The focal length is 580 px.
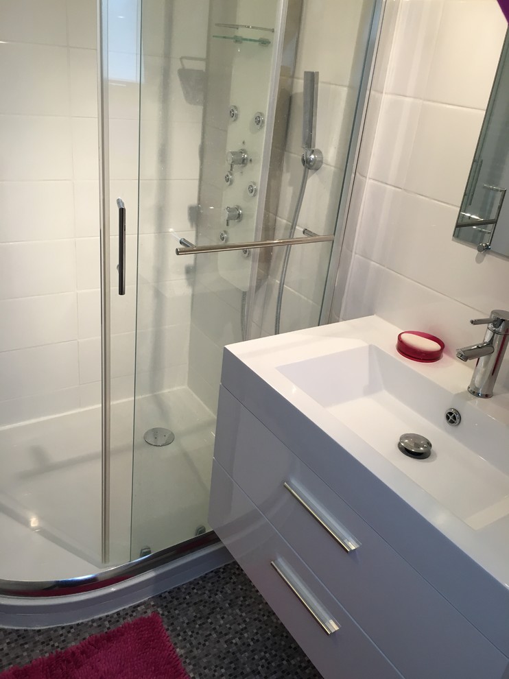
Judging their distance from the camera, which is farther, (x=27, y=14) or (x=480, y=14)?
(x=27, y=14)

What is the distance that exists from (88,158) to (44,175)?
0.16 metres

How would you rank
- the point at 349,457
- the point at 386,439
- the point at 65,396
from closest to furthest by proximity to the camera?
the point at 349,457
the point at 386,439
the point at 65,396

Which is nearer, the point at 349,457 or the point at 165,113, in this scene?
the point at 349,457

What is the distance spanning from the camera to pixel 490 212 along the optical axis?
125 centimetres

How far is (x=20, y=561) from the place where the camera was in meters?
1.70

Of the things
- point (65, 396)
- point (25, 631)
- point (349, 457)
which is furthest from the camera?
point (65, 396)

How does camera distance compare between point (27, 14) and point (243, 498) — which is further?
point (27, 14)

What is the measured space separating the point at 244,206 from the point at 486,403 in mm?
767

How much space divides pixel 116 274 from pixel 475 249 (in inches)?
32.6

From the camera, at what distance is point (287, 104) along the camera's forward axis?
1.47 meters

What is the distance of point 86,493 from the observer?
1988 mm

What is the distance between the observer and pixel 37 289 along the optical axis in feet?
6.77

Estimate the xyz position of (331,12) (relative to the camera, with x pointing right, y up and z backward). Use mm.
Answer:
(187, 791, -1407)

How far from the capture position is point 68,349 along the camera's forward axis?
2.23 m

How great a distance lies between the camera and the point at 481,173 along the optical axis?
49.3 inches

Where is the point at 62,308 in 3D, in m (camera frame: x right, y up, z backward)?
(-0.71, 0.11, -2.14)

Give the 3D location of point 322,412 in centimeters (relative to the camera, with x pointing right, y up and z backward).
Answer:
(13, -14, -114)

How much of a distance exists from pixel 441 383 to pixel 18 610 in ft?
4.15

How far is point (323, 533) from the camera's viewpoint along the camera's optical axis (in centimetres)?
114

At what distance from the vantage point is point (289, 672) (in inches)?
61.1

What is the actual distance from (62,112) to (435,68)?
1153mm

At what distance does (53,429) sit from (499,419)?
170 cm
